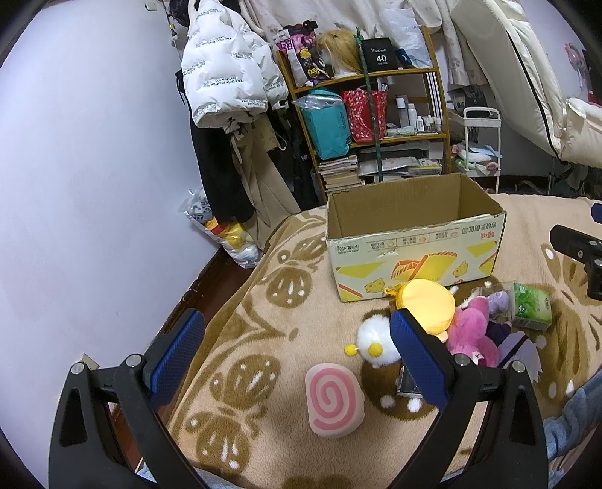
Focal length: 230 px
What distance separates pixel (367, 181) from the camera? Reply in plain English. 1.115 m, roughly.
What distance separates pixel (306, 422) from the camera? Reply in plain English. Close to 0.208 m.
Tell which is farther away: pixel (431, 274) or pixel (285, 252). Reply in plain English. That's pixel (285, 252).
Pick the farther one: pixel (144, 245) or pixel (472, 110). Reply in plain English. Pixel (144, 245), it's more distant.
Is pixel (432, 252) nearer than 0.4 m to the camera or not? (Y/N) Y
